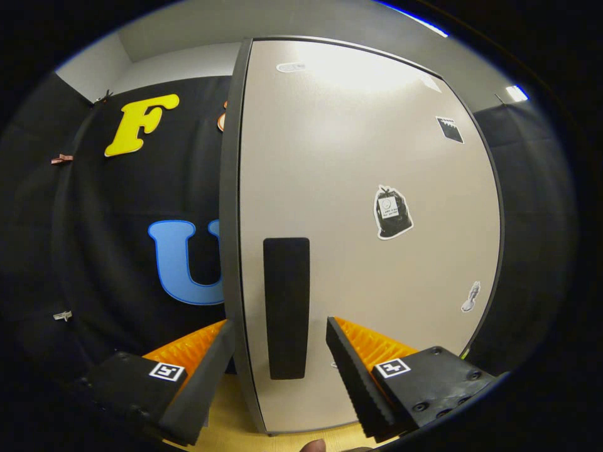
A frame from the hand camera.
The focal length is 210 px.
Query: Does the surface at (353,108) or the surface at (107,201) sit farther from the camera? Use a full sentence.
Result: Between the surface at (353,108) and the surface at (107,201), the one lying at greater depth is the surface at (107,201).
Query: In the actual world, the shoe cabinet @ (363,157) is how far from the surface at (407,262)? Use a full sentence.
Result: Taking depth into account, the shoe cabinet @ (363,157) and the surface at (407,262) are 13.0 cm apart.
Query: Calculate the distance from the surface at (355,306) to the surface at (353,108). Use a full sentence.
Result: As the crow flies, the surface at (355,306) to the surface at (353,108) is 24.2 cm.
Query: Now find how far the surface at (329,172) is from the surface at (107,201). Use a full sentence.
Result: The Euclidean distance from the surface at (107,201) to the surface at (329,172) measures 71.0 cm.
Query: Say the depth of the shoe cabinet @ (363,157). Use a full sentence.
Result: The range from the camera to the shoe cabinet @ (363,157) is 19.0 cm.
